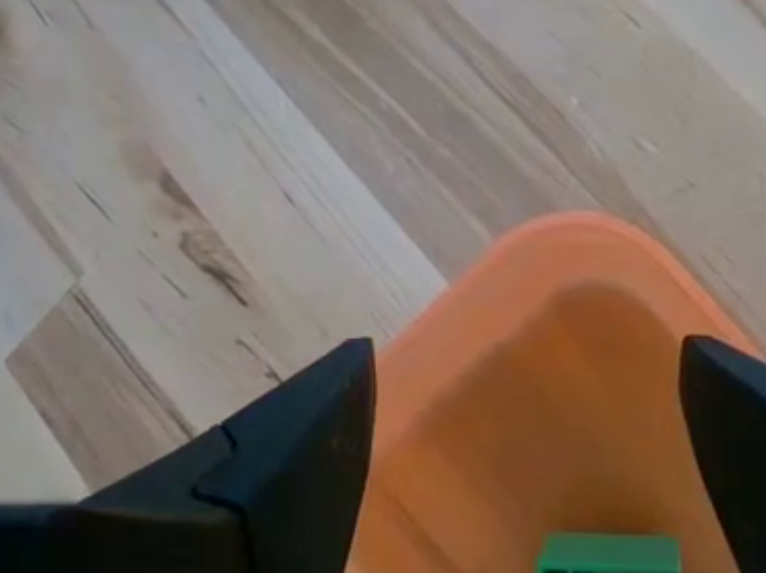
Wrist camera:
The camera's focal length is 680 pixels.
A puck slides from the green block at (627, 571) horizontally toward the left border of the image. Will it go over the image's central vertical line?
[a] yes
[b] no

a

Which of the image's two halves, left or right, should you print if you want the green block at (627, 571) out of the print?
[a] right
[b] left

b

